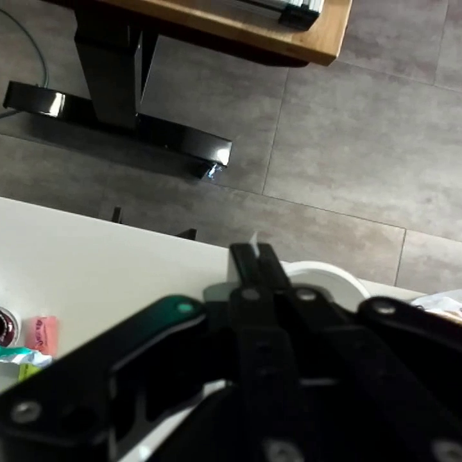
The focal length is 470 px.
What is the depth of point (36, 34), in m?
1.384
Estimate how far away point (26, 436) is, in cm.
8.0
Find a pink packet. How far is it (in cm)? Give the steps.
Location: (41, 326)
Endpoints: (40, 352), (41, 316)
Size in pixels = √((41 − 40)² + (352 − 316)²) = 36 px
Real size ≈ 3.7 cm
Depth = focal length × real size / size in pixels = 470 × 3.7 / 36 = 48.3 cm
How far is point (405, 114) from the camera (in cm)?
144.9
